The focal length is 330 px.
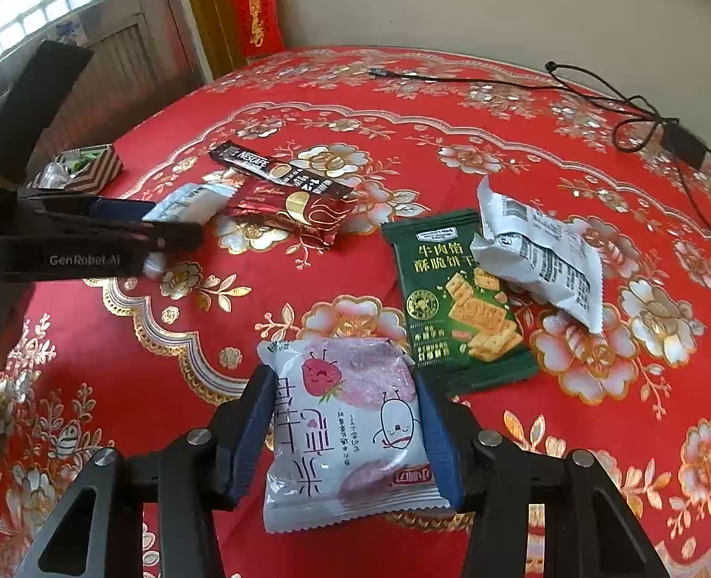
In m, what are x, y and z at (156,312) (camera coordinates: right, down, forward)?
(-0.113, 0.013, 0.164)

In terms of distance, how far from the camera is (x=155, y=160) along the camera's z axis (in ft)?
0.960

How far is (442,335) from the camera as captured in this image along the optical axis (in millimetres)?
130

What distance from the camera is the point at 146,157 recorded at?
30.8 centimetres

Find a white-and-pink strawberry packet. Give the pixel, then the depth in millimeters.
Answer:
(347, 429), 101 millimeters

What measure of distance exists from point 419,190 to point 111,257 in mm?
179

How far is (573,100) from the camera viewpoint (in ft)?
1.014

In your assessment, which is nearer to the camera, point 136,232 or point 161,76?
point 136,232

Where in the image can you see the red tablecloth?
(615, 482)

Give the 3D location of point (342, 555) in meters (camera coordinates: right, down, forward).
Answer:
(-0.004, 0.094, 0.089)

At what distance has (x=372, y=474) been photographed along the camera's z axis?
0.307ft

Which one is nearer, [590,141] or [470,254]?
[470,254]

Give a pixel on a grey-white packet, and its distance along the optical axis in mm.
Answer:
[540,252], 136 mm

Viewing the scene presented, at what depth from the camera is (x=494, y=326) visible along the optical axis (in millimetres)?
129

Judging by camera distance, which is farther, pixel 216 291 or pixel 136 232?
pixel 216 291

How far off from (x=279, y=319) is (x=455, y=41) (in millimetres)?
565

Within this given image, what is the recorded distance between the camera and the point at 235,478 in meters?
0.065

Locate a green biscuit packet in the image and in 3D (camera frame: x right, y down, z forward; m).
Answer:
(459, 306), at (0.044, 0.007, 0.136)

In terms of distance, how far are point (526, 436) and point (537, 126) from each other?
28.3 cm

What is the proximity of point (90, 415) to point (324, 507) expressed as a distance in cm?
13.8

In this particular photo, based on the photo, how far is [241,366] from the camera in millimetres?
140
